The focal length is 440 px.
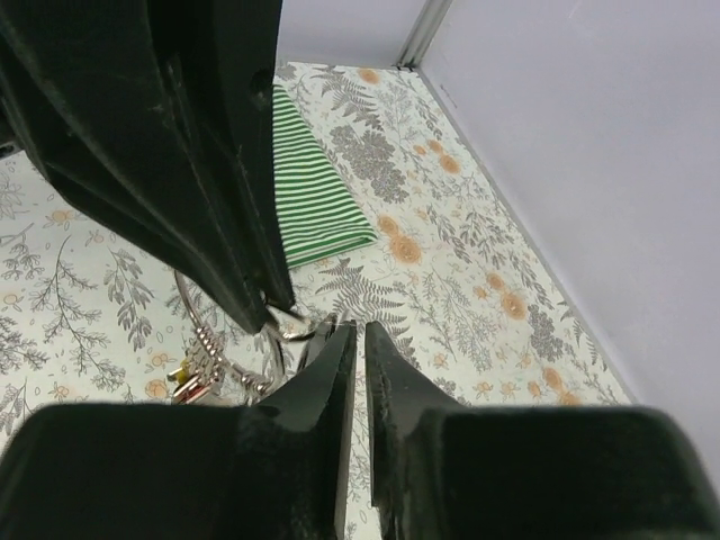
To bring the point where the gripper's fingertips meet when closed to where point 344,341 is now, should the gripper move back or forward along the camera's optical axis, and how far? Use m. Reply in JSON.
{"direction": "back", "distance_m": 0.029}

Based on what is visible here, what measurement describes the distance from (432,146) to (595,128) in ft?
0.79

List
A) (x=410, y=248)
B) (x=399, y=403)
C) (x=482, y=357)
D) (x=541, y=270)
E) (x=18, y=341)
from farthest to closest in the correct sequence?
(x=541, y=270) > (x=410, y=248) > (x=482, y=357) > (x=18, y=341) > (x=399, y=403)

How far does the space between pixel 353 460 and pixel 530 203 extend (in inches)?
20.12

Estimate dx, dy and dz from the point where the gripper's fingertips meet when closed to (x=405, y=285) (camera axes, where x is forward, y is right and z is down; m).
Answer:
(0.400, 0.052, -0.006)

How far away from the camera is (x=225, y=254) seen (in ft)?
0.40

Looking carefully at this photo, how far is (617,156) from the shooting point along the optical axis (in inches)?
23.30

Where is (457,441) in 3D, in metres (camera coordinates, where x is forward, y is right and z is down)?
(0.033, 0.007, 0.013)

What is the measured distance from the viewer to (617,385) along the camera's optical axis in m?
0.61

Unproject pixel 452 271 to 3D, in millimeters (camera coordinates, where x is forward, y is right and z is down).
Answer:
(594, 120, -5)

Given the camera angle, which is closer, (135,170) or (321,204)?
(135,170)

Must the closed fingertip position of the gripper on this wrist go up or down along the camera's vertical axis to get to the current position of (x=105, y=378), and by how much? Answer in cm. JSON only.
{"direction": "down", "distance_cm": 6.8}

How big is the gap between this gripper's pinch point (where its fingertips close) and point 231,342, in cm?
30.7

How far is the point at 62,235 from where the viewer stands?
0.41 metres

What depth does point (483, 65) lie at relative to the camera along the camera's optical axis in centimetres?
74.7

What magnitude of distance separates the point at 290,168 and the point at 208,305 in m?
0.21

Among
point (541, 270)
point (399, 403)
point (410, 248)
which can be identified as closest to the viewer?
point (399, 403)

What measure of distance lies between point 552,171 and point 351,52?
16.78 inches

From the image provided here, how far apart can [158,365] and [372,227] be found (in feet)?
1.00

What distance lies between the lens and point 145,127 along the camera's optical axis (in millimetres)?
89

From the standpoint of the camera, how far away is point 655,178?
0.56 meters

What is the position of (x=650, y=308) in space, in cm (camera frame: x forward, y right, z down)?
(59.2, 38.9, 4.6)

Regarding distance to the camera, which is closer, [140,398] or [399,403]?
[399,403]

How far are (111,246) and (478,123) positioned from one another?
0.62 meters

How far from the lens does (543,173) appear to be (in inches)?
27.15

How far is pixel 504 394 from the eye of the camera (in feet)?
1.71

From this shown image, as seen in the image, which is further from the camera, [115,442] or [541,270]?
[541,270]
